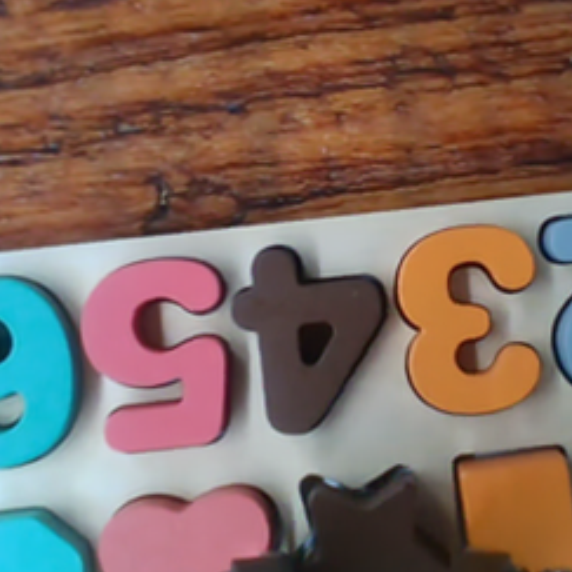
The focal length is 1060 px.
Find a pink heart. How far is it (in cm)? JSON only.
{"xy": [170, 540], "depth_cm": 24.6}
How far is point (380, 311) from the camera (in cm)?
24.7
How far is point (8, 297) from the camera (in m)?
0.247
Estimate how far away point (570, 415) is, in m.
0.257
